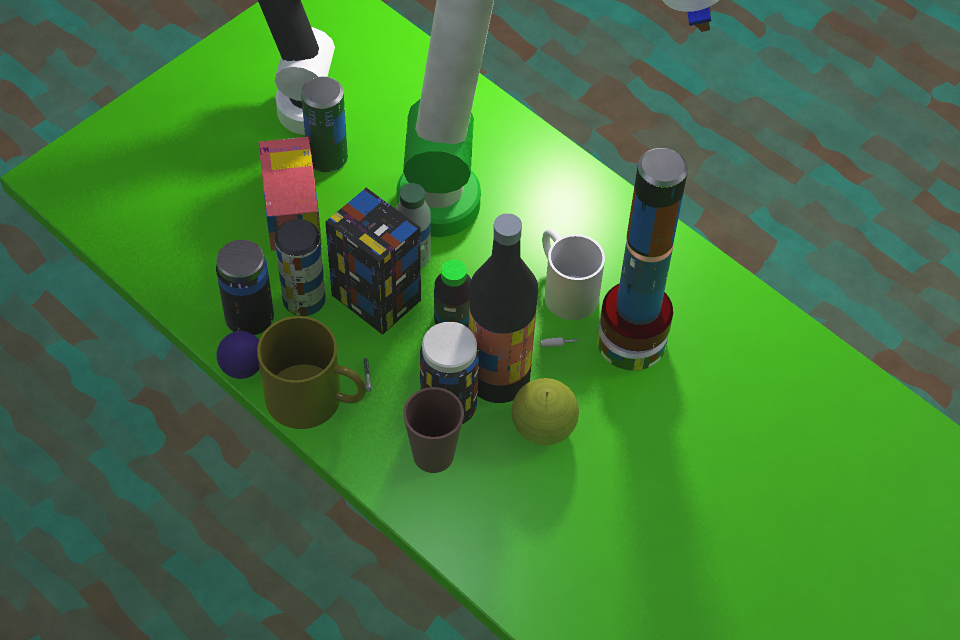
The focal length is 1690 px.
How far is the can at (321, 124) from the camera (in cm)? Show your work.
True size ≈ 5.1 cm
Endpoints: (304, 125), (345, 123)
Size in pixels = √((345 − 304)² + (125 − 123)²) = 41 px
Depth = focal length × true size / size in pixels = 1690 × 5.1 / 41 = 210.2 cm
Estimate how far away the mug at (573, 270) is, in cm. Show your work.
True size ≈ 10.4 cm
Endpoints: (573, 234), (573, 319)
Size in pixels = 319 − 234 = 85 px
Depth = focal length × true size / size in pixels = 1690 × 10.4 / 85 = 206.8 cm
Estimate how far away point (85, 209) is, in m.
2.158
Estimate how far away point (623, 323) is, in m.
1.994
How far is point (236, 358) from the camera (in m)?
1.978
